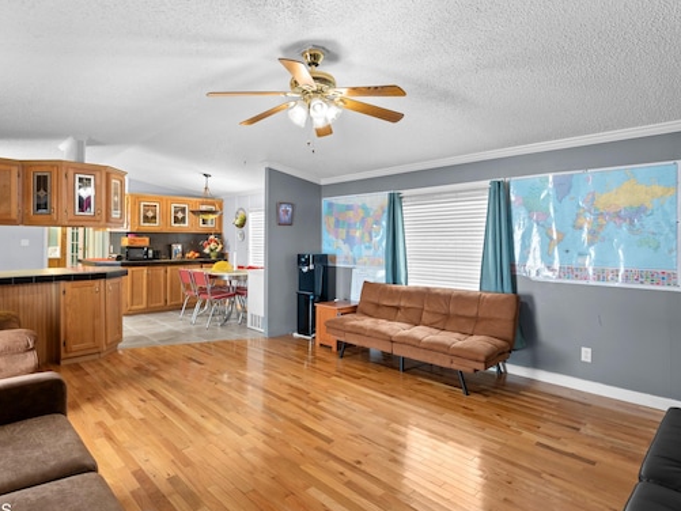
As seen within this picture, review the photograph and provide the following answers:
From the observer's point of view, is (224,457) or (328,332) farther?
(328,332)

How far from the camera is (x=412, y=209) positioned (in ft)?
17.0

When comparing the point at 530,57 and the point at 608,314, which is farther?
the point at 608,314

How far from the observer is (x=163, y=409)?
10.4ft

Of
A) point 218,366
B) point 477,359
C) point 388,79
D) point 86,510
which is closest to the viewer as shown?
point 86,510

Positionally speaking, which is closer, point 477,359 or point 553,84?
point 553,84

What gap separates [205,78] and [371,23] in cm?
142

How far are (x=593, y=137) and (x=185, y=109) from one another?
3.69 m

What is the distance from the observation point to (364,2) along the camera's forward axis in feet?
6.81

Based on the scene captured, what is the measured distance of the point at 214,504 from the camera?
2.06 metres

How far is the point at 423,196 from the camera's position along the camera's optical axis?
5049mm

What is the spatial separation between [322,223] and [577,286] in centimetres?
352

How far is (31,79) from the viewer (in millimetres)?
2851

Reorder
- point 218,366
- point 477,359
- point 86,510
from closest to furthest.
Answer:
point 86,510 → point 477,359 → point 218,366

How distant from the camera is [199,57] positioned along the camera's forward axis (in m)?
2.69

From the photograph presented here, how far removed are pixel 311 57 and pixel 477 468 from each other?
105 inches

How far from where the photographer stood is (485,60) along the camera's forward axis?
261 cm

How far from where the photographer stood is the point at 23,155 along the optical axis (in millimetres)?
5354

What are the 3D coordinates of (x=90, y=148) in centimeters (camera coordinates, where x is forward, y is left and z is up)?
(519, 327, 139)

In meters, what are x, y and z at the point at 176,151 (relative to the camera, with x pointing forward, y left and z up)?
(5.25, 2.16, 1.36)

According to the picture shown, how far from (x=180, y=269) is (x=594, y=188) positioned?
6231 mm

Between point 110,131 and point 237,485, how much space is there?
3818 mm

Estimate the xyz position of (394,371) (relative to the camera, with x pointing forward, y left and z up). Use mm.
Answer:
(4298, -554, -1197)
